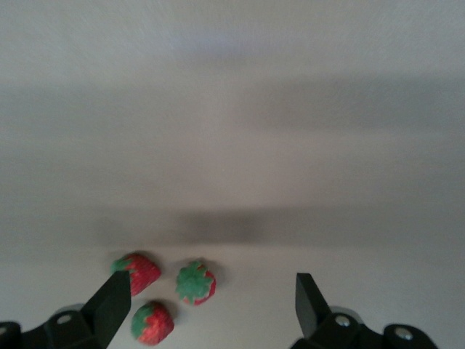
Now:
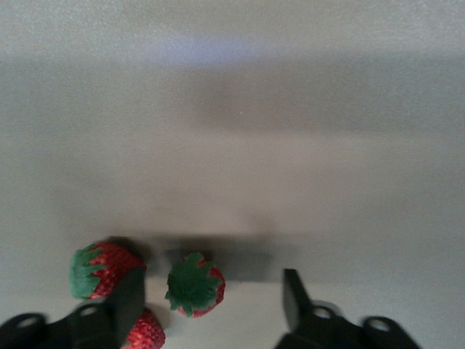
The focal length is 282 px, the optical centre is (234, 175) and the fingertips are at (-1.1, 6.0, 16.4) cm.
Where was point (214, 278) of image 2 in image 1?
[208, 278]
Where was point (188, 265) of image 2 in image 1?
[190, 269]
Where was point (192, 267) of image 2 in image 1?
[193, 271]
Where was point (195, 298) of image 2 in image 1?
[195, 293]
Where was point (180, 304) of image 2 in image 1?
[185, 297]
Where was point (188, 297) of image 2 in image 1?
[190, 291]
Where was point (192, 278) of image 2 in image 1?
[193, 278]
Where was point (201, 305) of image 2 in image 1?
[200, 297]
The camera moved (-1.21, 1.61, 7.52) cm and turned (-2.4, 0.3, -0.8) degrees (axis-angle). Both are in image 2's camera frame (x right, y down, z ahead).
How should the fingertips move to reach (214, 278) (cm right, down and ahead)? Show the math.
Match in image 1: (208, 278)
Lens distortion: small
Without the rotation = (208, 278) rotated by (2.4, -0.3, 0.8) degrees = (206, 264)
Shift in y = 264 - 278 = -14 px
Pixels from centre = 264 - 175 = 89 px
Depth = (focal length × move down - pixels from centre × move ahead) / shift = (282 × 1.61 - 89 × 7.52) / (-14) = (454.02 - 669.28) / (-14) = -215.26 / (-14) = 15.4 cm
Right of the camera = (x - centre x) × depth / focal length = (214 - 234) × 15.4 / 282 = -1.1 cm
Down from the camera = (y - centre y) × depth / focal length = (278 - 175) × 15.4 / 282 = 5.6 cm
Offset = (right, down, depth) - fingertips = (-1.1, 5.6, 15.4) - (-1.1, 6.0, 16.4) = (0.0, -0.4, -1.0) cm
Between the fingers? yes
